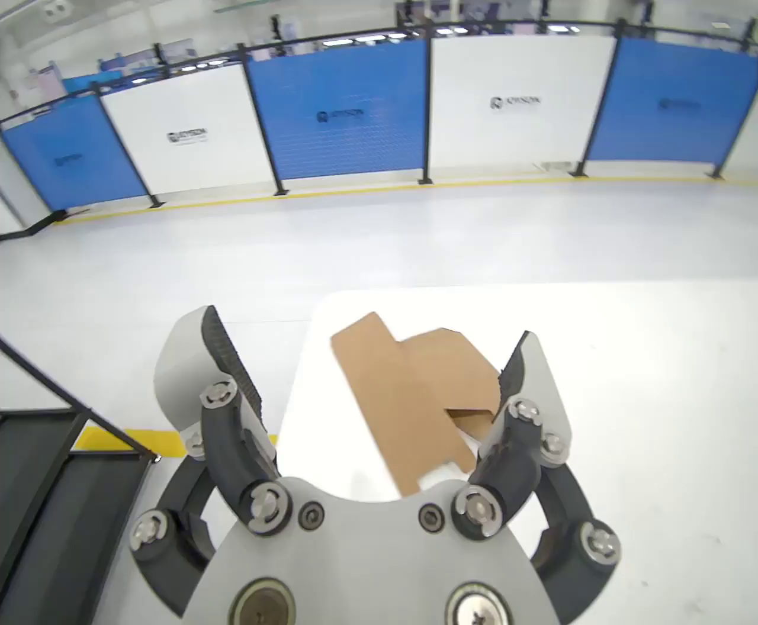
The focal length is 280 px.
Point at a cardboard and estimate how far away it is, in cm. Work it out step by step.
Pixel: (414, 432)
Edge pixels: (365, 419), (429, 387)
Size in pixels = √((429 − 365)² + (419 − 387)²) = 72 px
Physical size ≈ 8.6 cm
Distance = focal length × physical size / size in pixels = 280 × 8.6 / 72 = 33.4 cm
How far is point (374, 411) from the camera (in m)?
0.327
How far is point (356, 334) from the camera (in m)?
0.415
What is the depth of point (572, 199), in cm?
215.0
